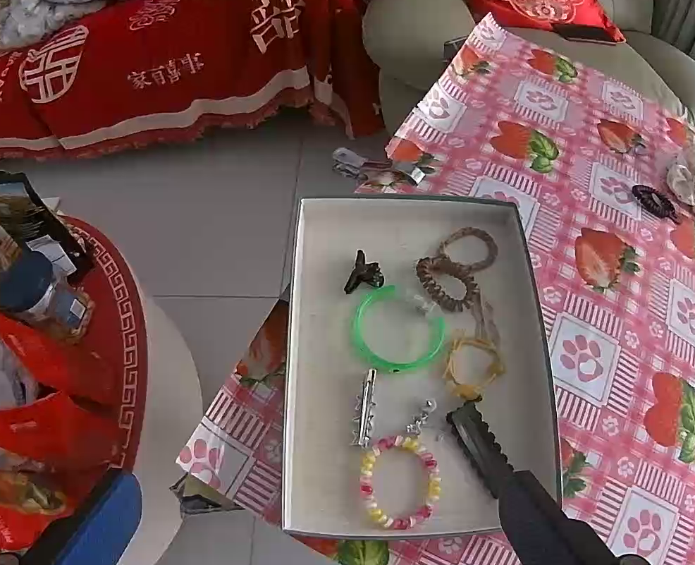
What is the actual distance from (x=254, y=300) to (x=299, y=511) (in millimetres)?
737

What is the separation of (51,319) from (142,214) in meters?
0.691

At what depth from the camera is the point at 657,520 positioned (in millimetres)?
278

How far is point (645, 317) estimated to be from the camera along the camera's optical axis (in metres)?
0.378

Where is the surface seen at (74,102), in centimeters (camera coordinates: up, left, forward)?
(57.2, 78.8, 103.3)

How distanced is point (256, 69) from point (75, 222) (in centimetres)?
58.2

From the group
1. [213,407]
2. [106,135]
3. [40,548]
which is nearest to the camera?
[40,548]

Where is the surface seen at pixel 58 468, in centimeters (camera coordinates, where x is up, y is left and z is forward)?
(-23.0, 37.6, 43.5)

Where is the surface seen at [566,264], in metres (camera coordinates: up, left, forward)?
(0.025, -0.225, 0.409)

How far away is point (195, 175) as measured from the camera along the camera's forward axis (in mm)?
1197

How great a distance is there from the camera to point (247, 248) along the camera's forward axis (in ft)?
3.513

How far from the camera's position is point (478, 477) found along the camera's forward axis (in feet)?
1.004

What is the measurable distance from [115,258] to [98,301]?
0.278ft

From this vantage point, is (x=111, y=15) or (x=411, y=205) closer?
(x=411, y=205)

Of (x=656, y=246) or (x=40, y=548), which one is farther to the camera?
(x=656, y=246)

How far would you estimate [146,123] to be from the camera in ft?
3.696

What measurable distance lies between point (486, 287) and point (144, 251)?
97.7cm

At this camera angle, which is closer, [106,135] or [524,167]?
[524,167]

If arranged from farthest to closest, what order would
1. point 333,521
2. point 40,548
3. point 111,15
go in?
point 111,15
point 333,521
point 40,548

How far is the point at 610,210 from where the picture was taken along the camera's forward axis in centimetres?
44.6

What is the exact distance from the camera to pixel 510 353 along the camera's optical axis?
35.7 centimetres

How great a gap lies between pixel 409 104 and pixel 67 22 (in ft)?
3.698

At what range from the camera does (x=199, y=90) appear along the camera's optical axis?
1.052 meters
